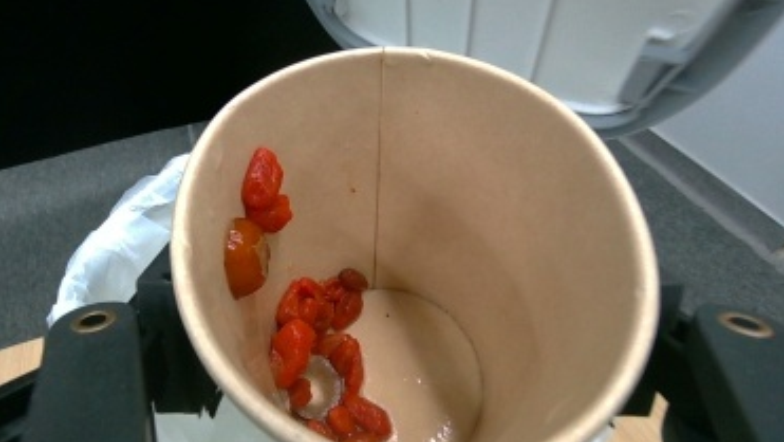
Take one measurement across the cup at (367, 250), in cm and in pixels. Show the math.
True span ≈ 7.3 cm
Edges: (174, 250), (654, 250)
Apparent span = 654 - 174 = 480 px
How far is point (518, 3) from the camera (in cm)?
18.6
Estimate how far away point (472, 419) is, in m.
0.132
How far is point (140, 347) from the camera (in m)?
0.061
